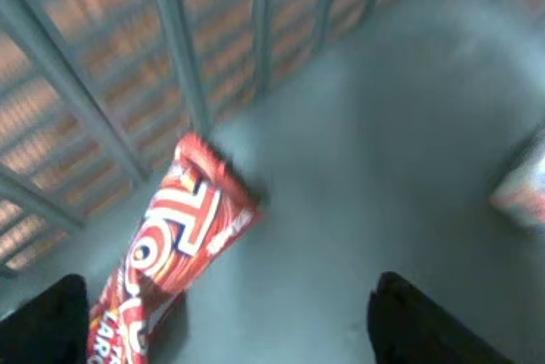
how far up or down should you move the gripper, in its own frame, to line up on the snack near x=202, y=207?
down 5 centimetres
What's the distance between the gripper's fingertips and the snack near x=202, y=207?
~11 centimetres
